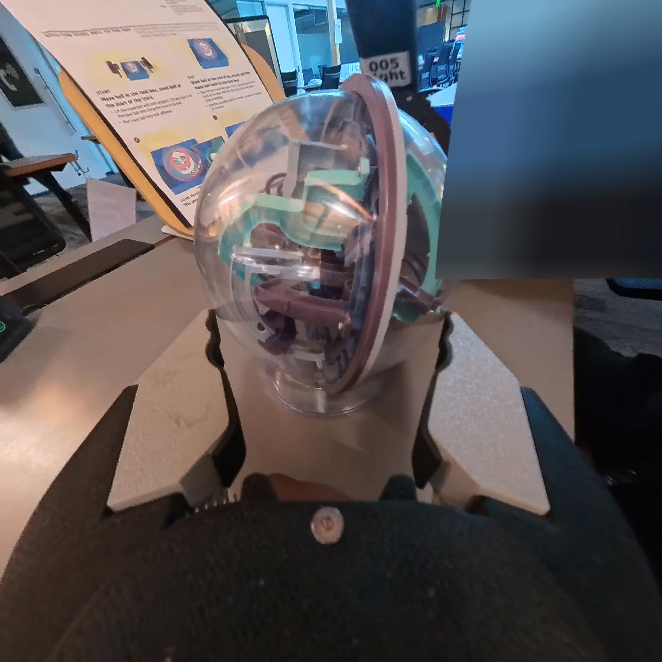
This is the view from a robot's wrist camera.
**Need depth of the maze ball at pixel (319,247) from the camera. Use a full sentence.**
Relative to the camera, the maze ball at pixel (319,247) sits at a depth of 9.7 cm.

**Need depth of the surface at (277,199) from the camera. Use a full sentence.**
Relative to the camera, the surface at (277,199) sits at a depth of 9.9 cm.

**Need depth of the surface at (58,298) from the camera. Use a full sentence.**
Relative to the camera, the surface at (58,298) sits at a depth of 40.4 cm.

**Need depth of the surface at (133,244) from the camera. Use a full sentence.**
Relative to the camera, the surface at (133,244) sits at a depth of 50.6 cm.

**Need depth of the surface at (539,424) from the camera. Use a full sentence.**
Relative to the camera, the surface at (539,424) sits at a depth of 7.2 cm.

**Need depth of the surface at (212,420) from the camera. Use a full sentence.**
Relative to the camera, the surface at (212,420) sits at a depth of 7.3 cm.

